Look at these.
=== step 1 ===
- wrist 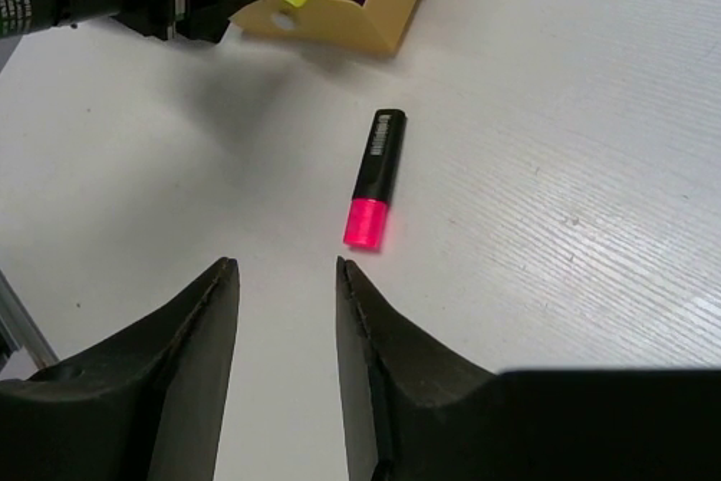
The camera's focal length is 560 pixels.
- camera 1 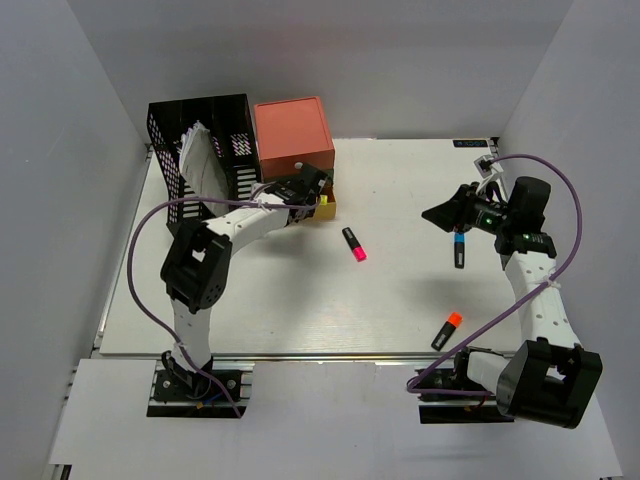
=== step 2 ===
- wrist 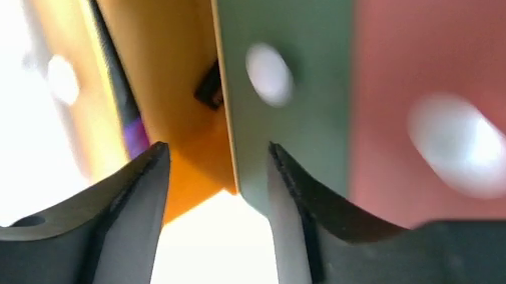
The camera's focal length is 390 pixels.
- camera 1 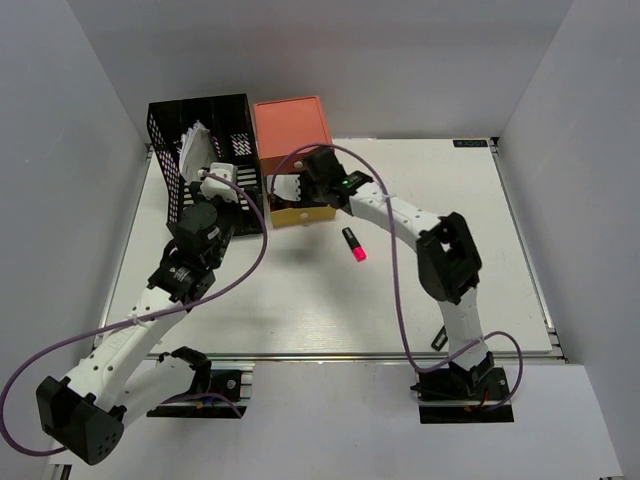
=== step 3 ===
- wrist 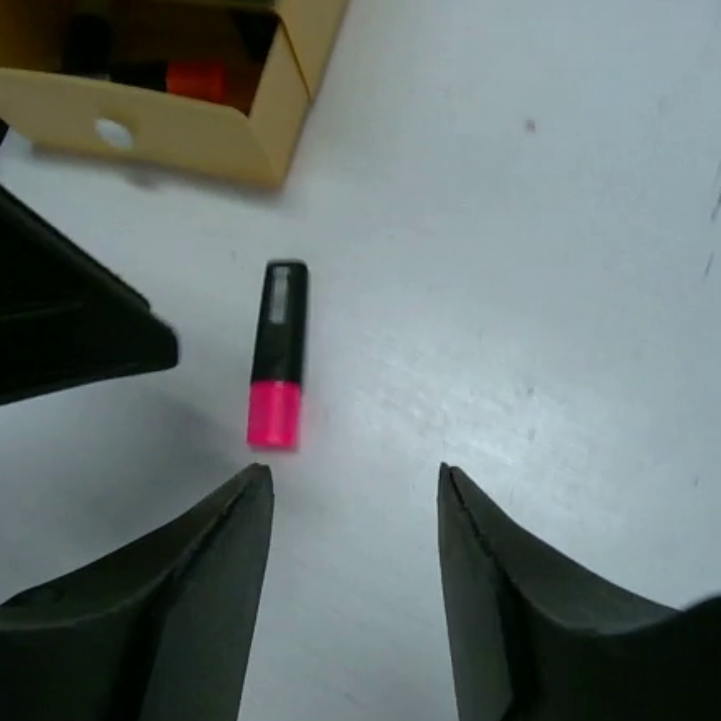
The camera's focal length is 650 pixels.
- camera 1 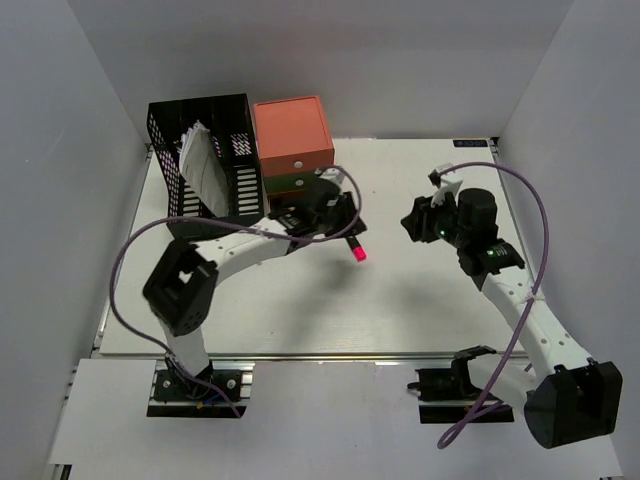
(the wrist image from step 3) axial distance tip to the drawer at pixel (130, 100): 10 inches
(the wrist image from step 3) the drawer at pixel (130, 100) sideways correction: 5 inches to the left
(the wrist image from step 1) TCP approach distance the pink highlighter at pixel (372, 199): 7 inches
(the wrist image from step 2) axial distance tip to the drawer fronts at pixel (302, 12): 1 inch
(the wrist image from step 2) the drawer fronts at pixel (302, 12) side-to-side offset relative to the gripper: 1 inch to the right
